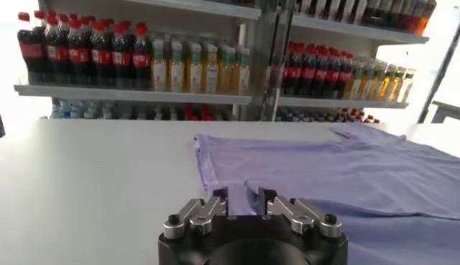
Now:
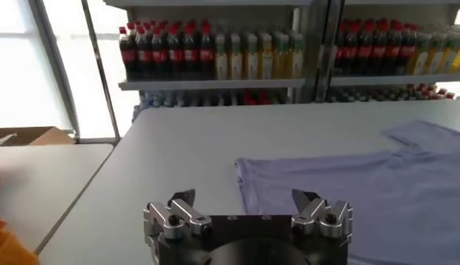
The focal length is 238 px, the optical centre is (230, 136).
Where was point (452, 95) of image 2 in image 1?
[378, 121]
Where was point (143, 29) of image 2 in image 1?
[57, 20]
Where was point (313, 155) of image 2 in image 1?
[274, 190]
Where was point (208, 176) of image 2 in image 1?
[113, 235]
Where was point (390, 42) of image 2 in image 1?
[331, 67]
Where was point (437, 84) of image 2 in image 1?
[364, 110]
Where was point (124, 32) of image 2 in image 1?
[26, 18]
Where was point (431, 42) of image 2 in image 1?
[363, 71]
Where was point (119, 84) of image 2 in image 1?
[16, 87]
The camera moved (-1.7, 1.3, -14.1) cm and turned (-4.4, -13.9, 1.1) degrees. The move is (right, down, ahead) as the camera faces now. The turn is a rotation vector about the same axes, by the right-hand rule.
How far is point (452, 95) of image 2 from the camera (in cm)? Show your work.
In image 1: (378, 121)
Lens distortion: small
Without the rotation = (378, 121) rotated by (4.4, 13.9, -1.1) degrees = (476, 93)
Shift in x = 476 - 452 = 24 px
Pixels from centre = 476 - 230 = 246 px
Depth = (focal length × move right - pixels from centre × move ahead) / shift = (238 × (-1.7) - 246 × (-14.1)) / 24 = (-404.6 - (-3468.6)) / 24 = 3064 / 24 = 127.7 cm
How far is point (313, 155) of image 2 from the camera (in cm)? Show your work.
In image 1: (274, 190)
Lens distortion: small
Without the rotation = (274, 190) rotated by (4.4, 13.9, -1.1) degrees = (338, 173)
Shift in x = 338 - 313 = 25 px
Pixels from centre = 338 - 230 = 108 px
Depth = (focal length × move right - pixels from centre × move ahead) / shift = (238 × (-1.7) - 108 × (-14.1)) / 25 = (-404.6 - (-1522.8)) / 25 = 1118.2 / 25 = 44.7 cm
